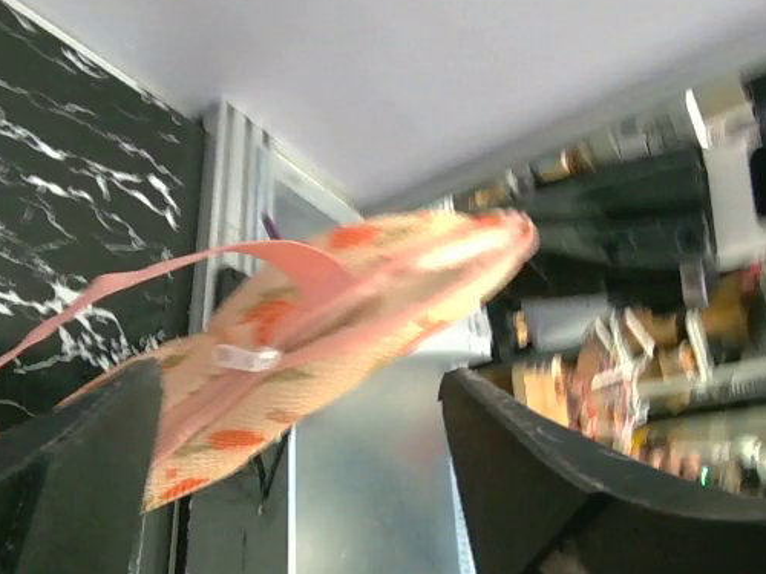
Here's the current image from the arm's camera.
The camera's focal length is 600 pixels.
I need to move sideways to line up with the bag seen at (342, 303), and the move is 0.012 m right.
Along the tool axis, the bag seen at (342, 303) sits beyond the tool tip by 0.051 m.
